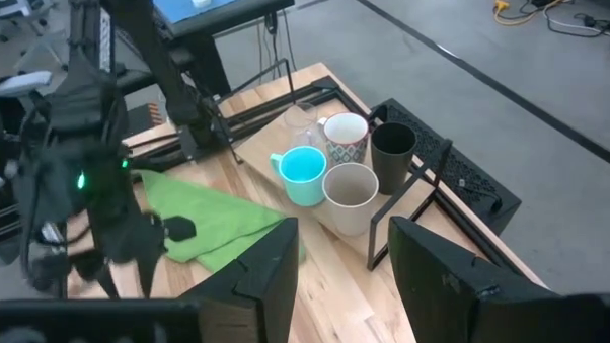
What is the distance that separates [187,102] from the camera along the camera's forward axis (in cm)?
70.9

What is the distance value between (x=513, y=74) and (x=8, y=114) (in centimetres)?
281.2

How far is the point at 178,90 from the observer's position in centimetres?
67.5

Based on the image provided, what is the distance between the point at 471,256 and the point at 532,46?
2.934 meters

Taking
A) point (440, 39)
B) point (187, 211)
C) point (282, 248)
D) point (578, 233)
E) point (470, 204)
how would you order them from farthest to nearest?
point (440, 39) > point (578, 233) > point (470, 204) > point (187, 211) > point (282, 248)

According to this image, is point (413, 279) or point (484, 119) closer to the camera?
point (413, 279)

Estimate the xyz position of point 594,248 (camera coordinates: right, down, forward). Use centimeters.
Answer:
(124.1, 33.1, 136.8)

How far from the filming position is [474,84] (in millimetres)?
2139

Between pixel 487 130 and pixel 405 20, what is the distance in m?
1.383

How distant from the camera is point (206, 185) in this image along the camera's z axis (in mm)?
772

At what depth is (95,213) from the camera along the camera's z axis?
0.380m

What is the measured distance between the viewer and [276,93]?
95.1 cm

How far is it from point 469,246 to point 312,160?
33.0cm

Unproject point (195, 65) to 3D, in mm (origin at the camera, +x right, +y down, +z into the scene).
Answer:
(-347, -336, 1041)

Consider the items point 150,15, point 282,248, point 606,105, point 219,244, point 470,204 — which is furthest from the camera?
point 606,105

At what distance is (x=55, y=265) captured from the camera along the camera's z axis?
37.3cm

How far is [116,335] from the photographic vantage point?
37mm

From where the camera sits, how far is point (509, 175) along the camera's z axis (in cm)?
165.8

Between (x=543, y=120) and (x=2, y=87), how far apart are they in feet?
8.858

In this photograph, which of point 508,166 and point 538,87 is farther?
point 538,87

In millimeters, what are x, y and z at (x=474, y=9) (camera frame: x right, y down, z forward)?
(1451, -1386, 2754)

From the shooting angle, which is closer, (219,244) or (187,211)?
(219,244)

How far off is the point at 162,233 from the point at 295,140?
410mm
